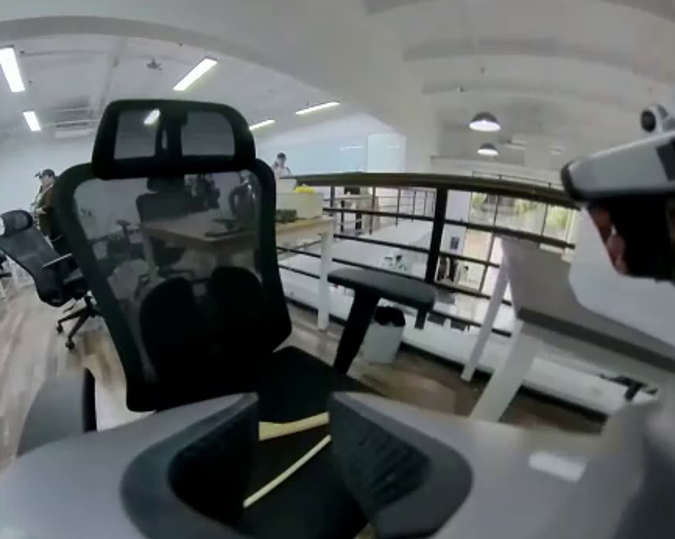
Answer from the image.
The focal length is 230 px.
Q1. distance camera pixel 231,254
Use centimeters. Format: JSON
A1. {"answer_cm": 53.8}

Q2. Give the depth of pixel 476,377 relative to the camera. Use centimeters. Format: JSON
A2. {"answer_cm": 118.2}

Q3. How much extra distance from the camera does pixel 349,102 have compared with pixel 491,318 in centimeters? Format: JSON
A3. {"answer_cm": 190.8}

